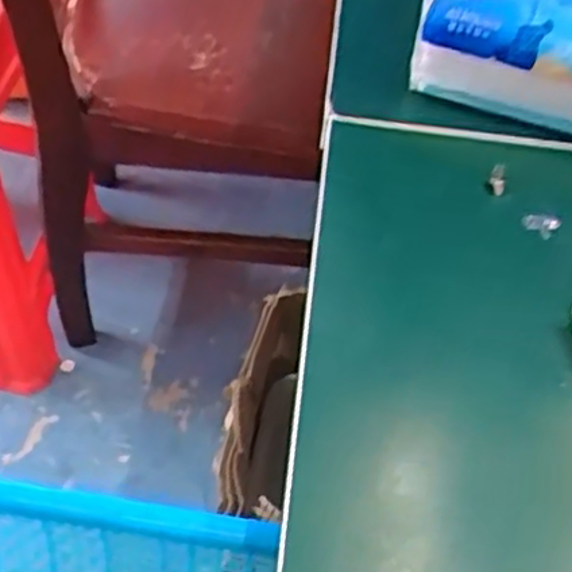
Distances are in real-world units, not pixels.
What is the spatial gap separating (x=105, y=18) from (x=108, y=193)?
1.330ft

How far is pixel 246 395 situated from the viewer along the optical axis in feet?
2.366

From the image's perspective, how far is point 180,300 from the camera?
116.5 centimetres

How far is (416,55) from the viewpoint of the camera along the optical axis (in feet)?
1.341

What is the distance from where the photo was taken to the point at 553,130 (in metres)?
0.414

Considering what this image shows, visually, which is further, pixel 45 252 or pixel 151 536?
pixel 45 252

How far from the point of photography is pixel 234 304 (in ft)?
3.817

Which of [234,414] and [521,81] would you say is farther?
[234,414]

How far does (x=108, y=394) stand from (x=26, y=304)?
0.175 meters

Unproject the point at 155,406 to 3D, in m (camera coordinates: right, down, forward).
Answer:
(-0.185, 0.171, 1.127)

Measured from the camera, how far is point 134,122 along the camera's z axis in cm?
84.8

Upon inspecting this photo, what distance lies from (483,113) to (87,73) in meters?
0.584

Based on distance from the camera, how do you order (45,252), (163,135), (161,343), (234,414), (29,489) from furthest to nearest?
(161,343) → (45,252) → (163,135) → (234,414) → (29,489)

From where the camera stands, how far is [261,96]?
2.811 ft

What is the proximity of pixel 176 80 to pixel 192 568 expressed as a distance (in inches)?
24.18

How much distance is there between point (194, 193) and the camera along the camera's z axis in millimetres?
1294

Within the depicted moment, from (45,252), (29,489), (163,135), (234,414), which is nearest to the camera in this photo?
(29,489)

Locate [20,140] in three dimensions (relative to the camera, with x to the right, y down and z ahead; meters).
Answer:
(-0.391, -0.209, 1.216)

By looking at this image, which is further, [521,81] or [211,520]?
[521,81]

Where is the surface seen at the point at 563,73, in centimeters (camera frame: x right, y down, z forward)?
(12.1, -9.1, 38.9)

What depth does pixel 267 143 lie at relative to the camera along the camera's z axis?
2.776 feet

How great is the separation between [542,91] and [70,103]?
59.0 centimetres

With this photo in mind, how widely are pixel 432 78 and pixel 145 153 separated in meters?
0.512
